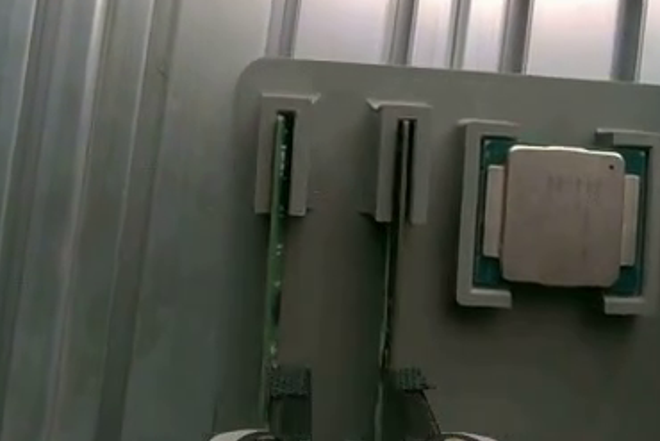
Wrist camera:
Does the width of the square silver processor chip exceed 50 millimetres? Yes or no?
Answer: no
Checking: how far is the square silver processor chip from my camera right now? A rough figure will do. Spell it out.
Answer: two hundred nineteen millimetres
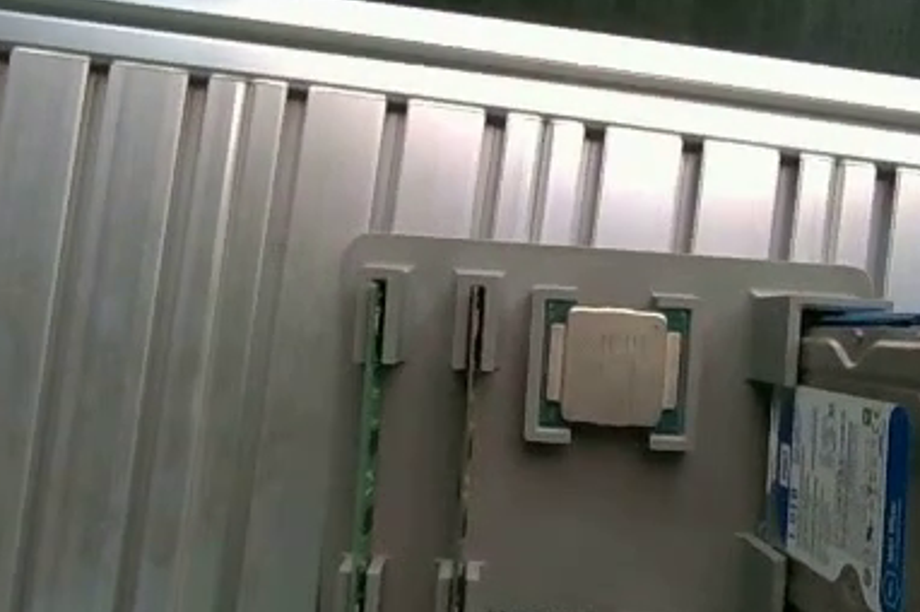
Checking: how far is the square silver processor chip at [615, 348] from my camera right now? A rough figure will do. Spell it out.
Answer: three hundred fifty-six millimetres
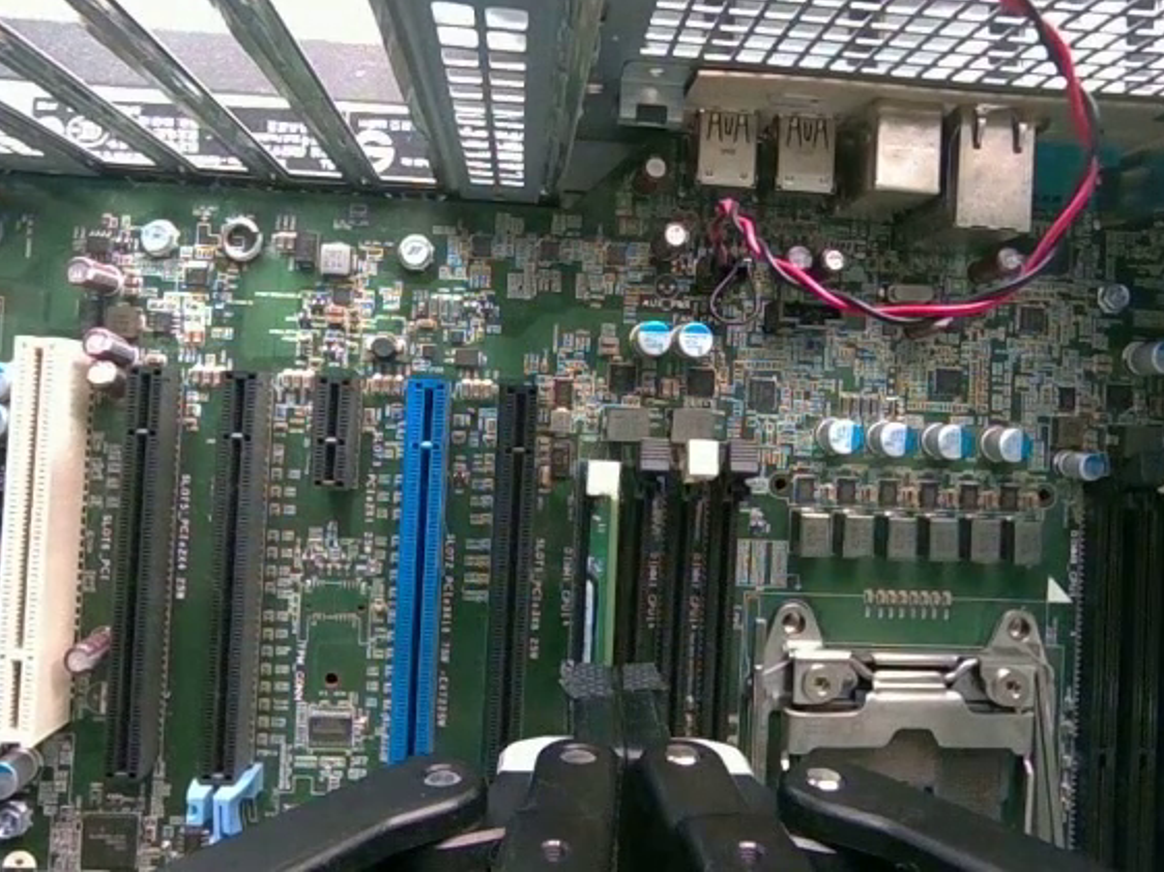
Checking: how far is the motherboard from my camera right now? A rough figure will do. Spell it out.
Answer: one hundred eighty-nine millimetres
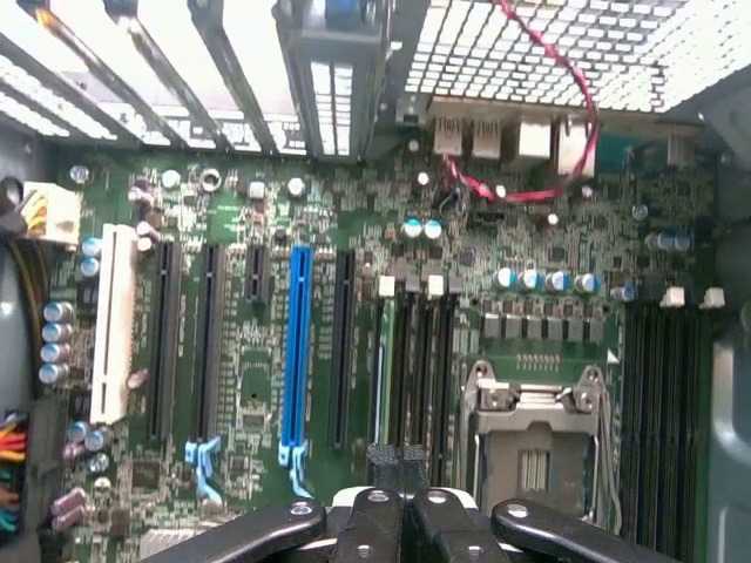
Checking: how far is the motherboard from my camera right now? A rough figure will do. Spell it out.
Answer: two hundred thirteen millimetres
